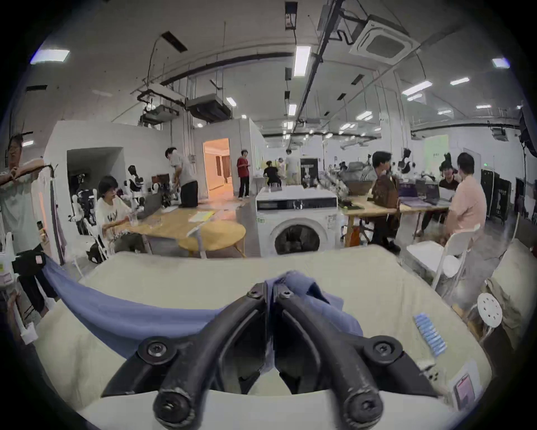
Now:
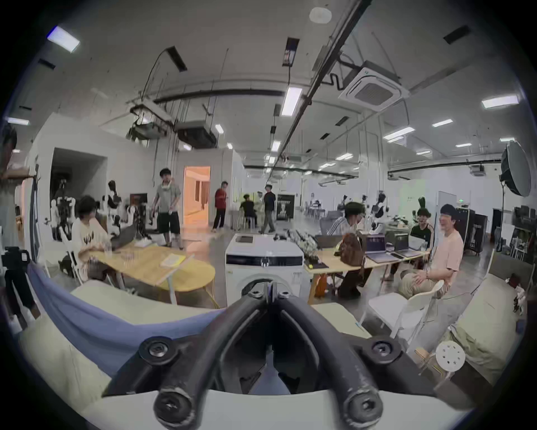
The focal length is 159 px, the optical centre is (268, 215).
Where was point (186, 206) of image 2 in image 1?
[209, 181]
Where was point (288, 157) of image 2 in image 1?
[307, 121]
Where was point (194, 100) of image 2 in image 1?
[201, 76]
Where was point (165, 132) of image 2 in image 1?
[177, 112]
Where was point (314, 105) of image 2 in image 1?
[325, 64]
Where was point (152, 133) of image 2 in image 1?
[164, 115]
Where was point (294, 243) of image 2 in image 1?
[325, 189]
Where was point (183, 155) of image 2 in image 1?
[199, 131]
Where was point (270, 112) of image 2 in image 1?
[281, 77]
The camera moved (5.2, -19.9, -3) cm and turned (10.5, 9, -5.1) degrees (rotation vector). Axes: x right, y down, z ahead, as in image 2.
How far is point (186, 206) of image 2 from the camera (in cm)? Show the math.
Match in image 1: (209, 181)
Lens distortion: too large to triangulate
Depth by eye ≈ 585.1 cm
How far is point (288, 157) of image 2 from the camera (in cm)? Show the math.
Match in image 1: (307, 121)
Lens distortion: too large to triangulate
Depth by eye ≈ 788.2 cm
